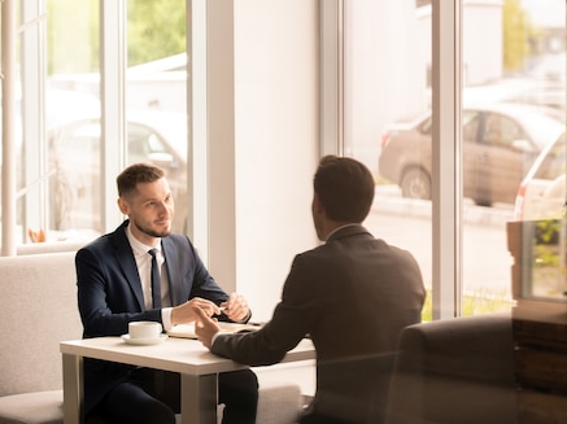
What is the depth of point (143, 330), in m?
3.75
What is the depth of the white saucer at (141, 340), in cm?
374.4
